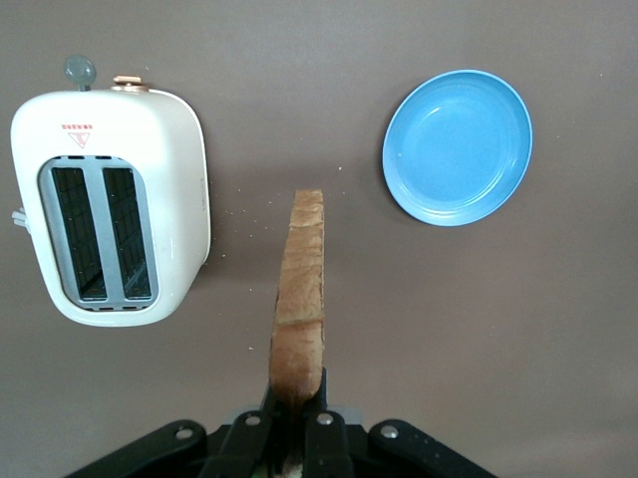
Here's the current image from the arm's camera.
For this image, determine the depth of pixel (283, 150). roughly 497 mm
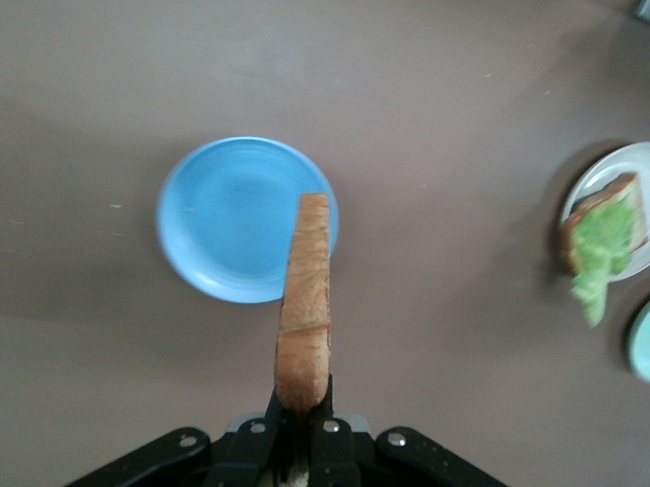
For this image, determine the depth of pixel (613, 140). roughly 534 mm
